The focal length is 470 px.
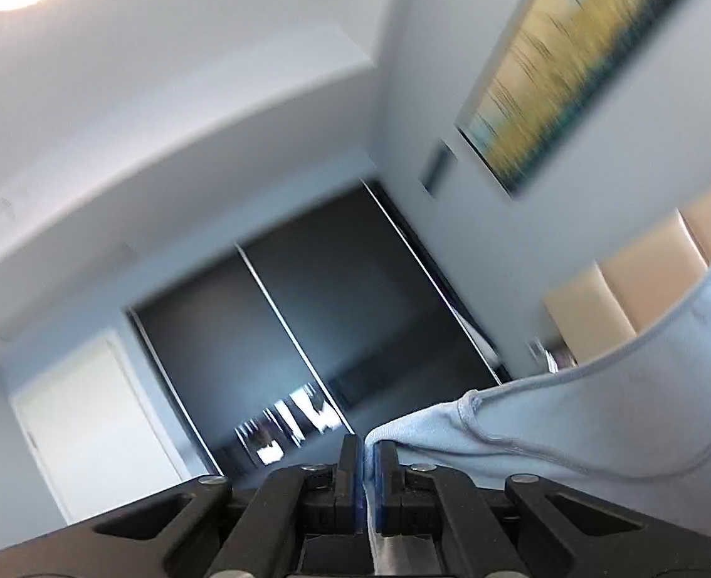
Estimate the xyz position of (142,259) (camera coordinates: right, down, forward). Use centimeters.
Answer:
(-127.3, -19.9, 260.5)

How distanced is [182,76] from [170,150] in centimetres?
40.2

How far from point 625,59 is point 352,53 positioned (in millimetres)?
1435

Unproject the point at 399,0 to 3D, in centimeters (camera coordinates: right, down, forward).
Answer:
(18.1, -129.5, 180.2)

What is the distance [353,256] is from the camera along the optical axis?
9.302ft

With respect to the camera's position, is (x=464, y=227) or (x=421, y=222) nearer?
(x=464, y=227)

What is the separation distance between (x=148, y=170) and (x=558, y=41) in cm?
177.2

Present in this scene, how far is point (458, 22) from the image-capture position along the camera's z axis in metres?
1.62

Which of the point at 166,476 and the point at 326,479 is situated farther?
the point at 166,476

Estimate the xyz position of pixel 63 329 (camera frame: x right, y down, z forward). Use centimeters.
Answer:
(-180.8, 20.7, 248.8)

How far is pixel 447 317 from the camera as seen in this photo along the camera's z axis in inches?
110.03

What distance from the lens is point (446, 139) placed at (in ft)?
7.09

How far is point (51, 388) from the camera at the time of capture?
7.774 feet

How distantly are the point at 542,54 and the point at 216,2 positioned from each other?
136.3 centimetres

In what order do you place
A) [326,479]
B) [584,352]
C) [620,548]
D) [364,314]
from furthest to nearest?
[364,314]
[584,352]
[326,479]
[620,548]

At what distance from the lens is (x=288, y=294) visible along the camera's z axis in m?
2.72

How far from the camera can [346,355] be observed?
265.3 cm

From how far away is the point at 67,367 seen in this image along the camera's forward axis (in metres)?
2.42

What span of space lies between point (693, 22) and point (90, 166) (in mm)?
2322

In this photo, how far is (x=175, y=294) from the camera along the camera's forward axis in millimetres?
2640

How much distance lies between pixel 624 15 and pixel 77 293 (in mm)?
2898

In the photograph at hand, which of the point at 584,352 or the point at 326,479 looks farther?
the point at 584,352

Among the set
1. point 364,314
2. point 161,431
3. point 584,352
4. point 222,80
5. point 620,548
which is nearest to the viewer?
point 620,548
